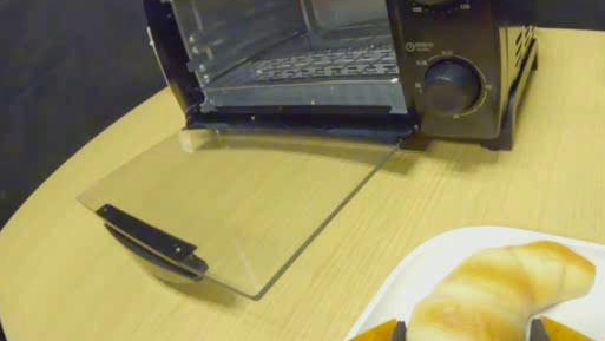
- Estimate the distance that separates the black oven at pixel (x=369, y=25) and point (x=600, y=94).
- 29.2 centimetres.
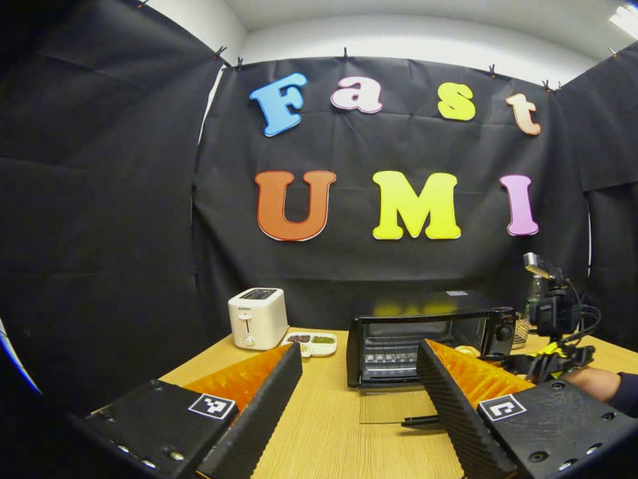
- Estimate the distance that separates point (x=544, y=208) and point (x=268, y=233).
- 116.9 centimetres.
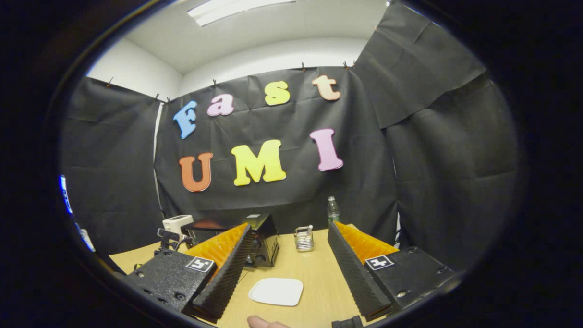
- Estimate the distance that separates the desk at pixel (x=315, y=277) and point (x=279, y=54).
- 205.8 centimetres.
